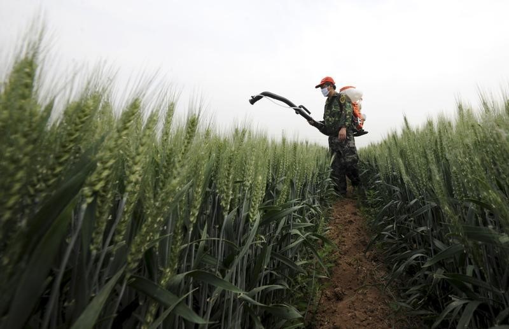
### i wonder if the camouflage trousers is wider than 1.9 feet
Return a boolean.
false

### Quick one: is the man under 2.8 feet wide? Return a boolean.
true

### How far away from the viewer does the man sit?
13.7 feet

### What's the depth of the camouflage trousers in this frame?
14.3 feet

### What's your best estimate of how long the man is?
5.5 feet

### what is distance of the camouflage jacket to the camera
14.2 feet

